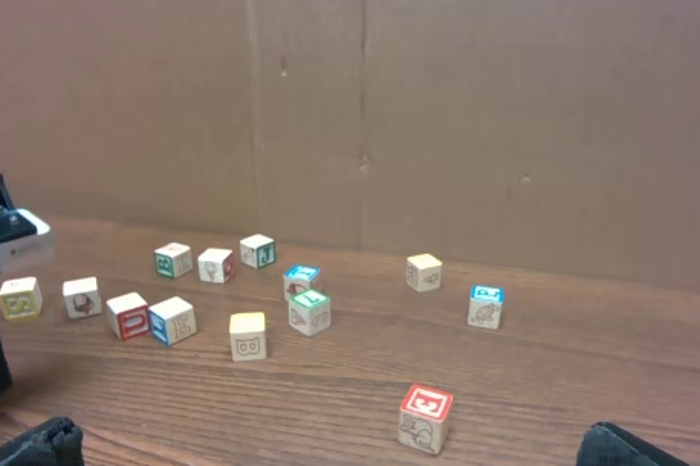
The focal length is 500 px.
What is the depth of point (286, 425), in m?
0.360
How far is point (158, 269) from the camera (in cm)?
58.1
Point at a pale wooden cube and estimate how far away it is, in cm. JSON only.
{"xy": [427, 404], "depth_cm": 33.5}
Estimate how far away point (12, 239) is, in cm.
32.4
